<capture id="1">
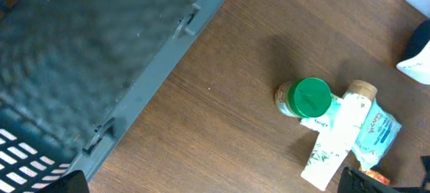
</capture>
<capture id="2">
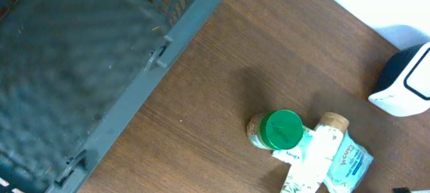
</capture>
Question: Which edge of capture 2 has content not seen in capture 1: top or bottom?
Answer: top

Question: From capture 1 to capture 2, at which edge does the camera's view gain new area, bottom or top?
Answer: top

